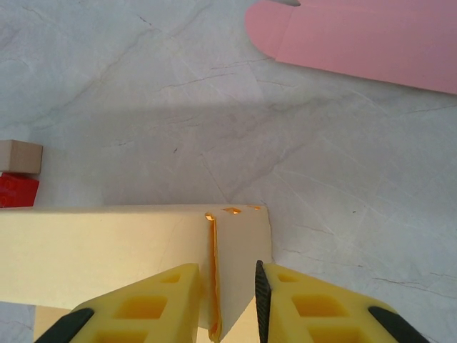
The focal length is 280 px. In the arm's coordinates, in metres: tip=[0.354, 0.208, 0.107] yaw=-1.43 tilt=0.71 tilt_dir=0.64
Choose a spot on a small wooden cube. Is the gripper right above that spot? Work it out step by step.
Small wooden cube: pixel (19, 156)
Spot straight below the gripper: (232, 277)
Offset right in the image ~ -0.248 m
Offset up in the image ~ 0.078 m
Image right, in the arm's axes = (cos(yaw), sin(yaw)) = (cos(-1.43), sin(-1.43)) = (0.140, -0.990)
Image up, in the arm's axes = (-sin(yaw), cos(yaw)) = (0.990, 0.140)
Move = offset right * image right + offset up * image up = -0.248 * (0.140, -0.990) + 0.078 * (0.990, 0.140) = (0.042, 0.256) m
Goal = tip + move = (0.354, 0.208) + (0.042, 0.256) = (0.396, 0.464) m
Length of the move = sqrt(0.042**2 + 0.256**2) = 0.259 m
Lined up (within 0.02 m)? 0.259 >= 0.02, so no
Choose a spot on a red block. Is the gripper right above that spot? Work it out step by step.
Red block: pixel (18, 189)
Spot straight below the gripper: (232, 277)
Offset right in the image ~ -0.252 m
Offset up in the image ~ 0.047 m
Image right, in the arm's axes = (cos(yaw), sin(yaw)) = (cos(-1.43), sin(-1.43)) = (0.140, -0.990)
Image up, in the arm's axes = (-sin(yaw), cos(yaw)) = (0.990, 0.140)
Move = offset right * image right + offset up * image up = -0.252 * (0.140, -0.990) + 0.047 * (0.990, 0.140) = (0.011, 0.256) m
Goal = tip + move = (0.354, 0.208) + (0.011, 0.256) = (0.365, 0.464) m
Length of the move = sqrt(0.011**2 + 0.256**2) = 0.256 m
Lined up (within 0.02 m)? 0.256 >= 0.02, so no
